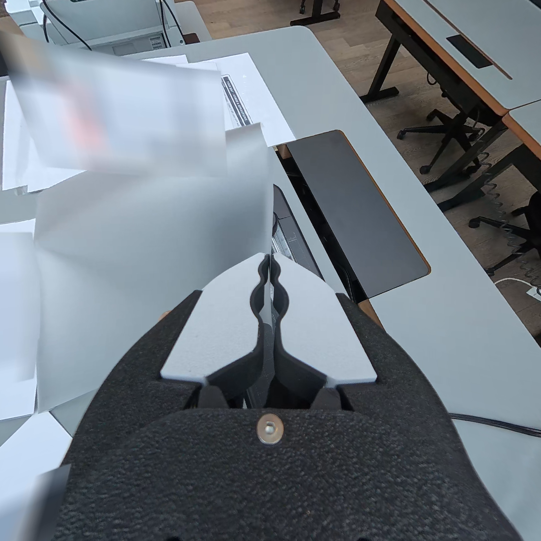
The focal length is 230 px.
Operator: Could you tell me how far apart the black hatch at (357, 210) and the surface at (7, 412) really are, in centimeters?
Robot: 43.7cm or so.
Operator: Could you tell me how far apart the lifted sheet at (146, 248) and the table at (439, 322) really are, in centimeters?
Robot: 31.8cm or so.
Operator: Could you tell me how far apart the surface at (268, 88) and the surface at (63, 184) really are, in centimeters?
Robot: 34.1cm or so.
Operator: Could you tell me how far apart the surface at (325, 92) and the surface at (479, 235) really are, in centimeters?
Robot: 193.6cm or so.
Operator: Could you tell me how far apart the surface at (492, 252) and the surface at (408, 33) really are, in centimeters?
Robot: 150.6cm or so.
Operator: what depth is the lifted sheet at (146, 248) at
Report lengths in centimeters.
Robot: The camera is 18.7cm from the lifted sheet at (146, 248).
